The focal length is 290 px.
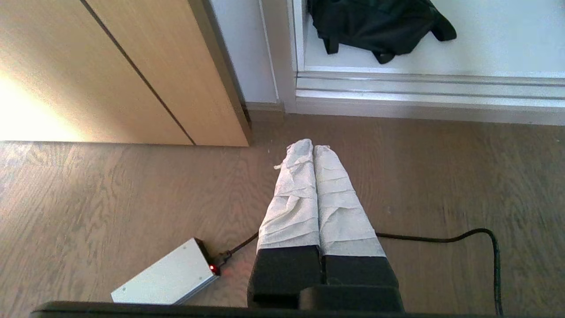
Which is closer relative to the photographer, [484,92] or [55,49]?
[55,49]

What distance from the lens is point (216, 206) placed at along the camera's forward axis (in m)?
0.76

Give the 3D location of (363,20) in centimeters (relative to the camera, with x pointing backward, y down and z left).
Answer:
(-74.7, -37.6, -20.9)

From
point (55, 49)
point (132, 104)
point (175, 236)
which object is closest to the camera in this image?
point (55, 49)

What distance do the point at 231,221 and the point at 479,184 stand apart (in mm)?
646

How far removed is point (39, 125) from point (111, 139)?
0.17m

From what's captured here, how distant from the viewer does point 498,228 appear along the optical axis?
0.68 metres

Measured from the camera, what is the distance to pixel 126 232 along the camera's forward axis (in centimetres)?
74.3

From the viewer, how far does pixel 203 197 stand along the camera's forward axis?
0.77m

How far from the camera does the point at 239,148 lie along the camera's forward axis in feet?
2.71

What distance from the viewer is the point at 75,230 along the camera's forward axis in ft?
2.48

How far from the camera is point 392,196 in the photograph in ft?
2.41

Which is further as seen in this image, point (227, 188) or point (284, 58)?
point (227, 188)

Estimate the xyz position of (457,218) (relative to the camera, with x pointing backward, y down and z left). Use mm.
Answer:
(-700, 136, -427)

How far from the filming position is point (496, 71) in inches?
30.64

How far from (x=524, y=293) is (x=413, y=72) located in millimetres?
594

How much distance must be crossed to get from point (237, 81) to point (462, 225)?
2.167 ft

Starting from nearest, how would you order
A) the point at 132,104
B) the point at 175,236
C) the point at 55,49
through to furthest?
the point at 55,49, the point at 132,104, the point at 175,236

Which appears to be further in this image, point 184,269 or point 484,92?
point 484,92

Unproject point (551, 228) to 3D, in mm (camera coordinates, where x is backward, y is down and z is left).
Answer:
(-674, 155, -635)

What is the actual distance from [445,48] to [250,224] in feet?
2.43

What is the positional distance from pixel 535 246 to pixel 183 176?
0.89 m

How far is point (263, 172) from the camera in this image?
2.592 ft
